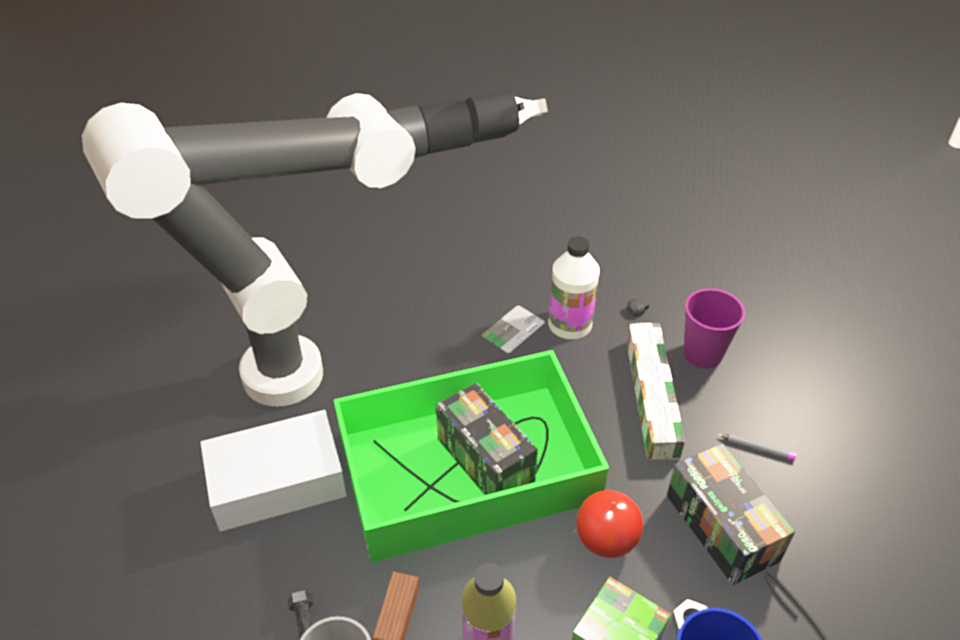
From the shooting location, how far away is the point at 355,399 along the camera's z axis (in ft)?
3.821

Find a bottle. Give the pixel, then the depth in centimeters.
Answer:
(488, 605), 90.7 centimeters

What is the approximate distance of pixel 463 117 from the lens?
3.823ft

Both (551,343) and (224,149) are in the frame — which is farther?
(551,343)

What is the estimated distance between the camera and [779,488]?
3.791 feet

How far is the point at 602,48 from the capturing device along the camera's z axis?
6.342ft

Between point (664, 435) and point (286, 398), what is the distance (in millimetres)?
512

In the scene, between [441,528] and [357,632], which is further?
[441,528]

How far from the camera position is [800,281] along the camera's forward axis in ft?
4.677

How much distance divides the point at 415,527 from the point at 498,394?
0.258 m

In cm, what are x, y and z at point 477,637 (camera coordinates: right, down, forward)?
(-0.3, 33.3, 94.1)

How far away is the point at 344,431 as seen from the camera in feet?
3.691

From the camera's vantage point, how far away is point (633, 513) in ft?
3.454

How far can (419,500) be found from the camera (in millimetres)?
1139

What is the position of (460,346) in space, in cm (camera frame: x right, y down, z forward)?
(-2.9, 3.9, 132.7)

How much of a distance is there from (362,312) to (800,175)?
0.835 metres

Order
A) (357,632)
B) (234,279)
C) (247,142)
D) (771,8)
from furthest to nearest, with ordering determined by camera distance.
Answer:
1. (771,8)
2. (234,279)
3. (247,142)
4. (357,632)

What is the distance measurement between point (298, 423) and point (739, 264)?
75.2 cm
